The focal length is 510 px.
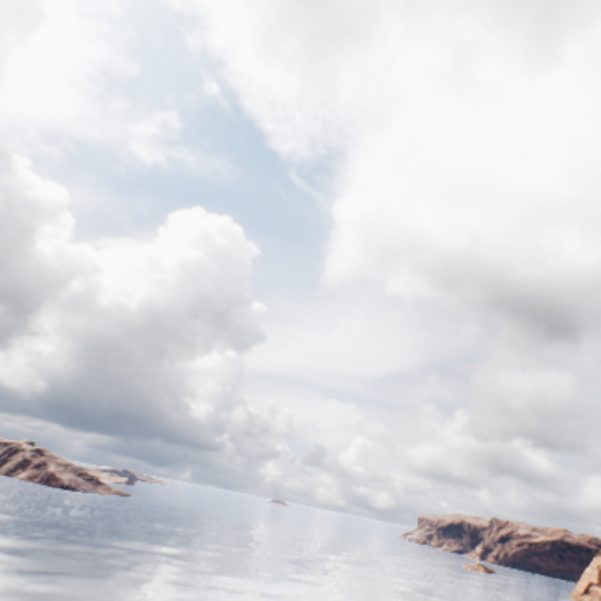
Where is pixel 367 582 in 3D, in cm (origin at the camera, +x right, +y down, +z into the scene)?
(988, 4186, 7033)

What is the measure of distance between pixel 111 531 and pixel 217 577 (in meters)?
28.4

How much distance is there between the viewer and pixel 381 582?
2875 inches

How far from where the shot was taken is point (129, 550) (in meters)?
61.1

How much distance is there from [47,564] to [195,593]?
14021mm

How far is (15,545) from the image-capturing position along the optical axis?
2039 inches

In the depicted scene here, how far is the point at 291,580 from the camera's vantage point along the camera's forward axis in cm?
6047

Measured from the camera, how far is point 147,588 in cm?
4343

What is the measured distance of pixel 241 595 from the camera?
156 ft

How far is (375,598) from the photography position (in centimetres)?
5900

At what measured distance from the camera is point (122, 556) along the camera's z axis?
5625 cm

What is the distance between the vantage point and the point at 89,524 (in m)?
77.0

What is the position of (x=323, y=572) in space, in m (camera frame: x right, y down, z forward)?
(3.55, 41.14, 71.95)

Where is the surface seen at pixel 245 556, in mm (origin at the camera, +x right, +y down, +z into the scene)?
(-8323, 39225, 73577)
